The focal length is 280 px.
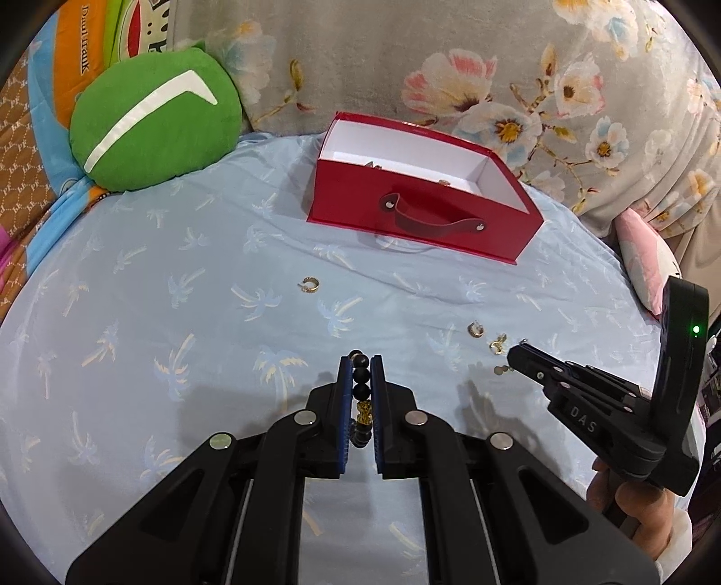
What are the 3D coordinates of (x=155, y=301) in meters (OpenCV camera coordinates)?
(-0.197, 0.009, 0.215)

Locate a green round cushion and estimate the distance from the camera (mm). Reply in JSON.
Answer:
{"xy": [156, 119], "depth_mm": 300}

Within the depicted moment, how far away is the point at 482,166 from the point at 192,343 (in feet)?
1.94

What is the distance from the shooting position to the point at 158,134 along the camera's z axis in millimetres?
314

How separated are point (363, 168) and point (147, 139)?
1.216ft

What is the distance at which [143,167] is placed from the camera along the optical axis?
1.047ft

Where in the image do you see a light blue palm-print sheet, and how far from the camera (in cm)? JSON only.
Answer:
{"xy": [180, 270], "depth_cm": 24.8}

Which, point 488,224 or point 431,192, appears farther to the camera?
point 488,224

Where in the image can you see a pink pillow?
(645, 261)

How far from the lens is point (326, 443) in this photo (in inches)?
2.55

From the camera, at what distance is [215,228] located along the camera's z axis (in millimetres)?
304

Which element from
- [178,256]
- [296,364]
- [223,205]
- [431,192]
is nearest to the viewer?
[296,364]

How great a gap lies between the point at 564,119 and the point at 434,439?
73.8 centimetres

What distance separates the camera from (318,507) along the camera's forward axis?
0.452 ft

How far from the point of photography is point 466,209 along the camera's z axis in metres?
0.33

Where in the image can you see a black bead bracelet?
[362, 383]

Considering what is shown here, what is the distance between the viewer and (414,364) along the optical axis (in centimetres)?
23.3

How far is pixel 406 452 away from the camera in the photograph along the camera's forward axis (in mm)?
62

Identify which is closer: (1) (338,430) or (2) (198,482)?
(2) (198,482)

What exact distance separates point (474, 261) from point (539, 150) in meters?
0.45

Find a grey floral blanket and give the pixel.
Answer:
[496, 68]

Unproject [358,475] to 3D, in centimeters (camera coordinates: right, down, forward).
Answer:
(-0.1, 12.5, 15.9)

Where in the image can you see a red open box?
(424, 216)
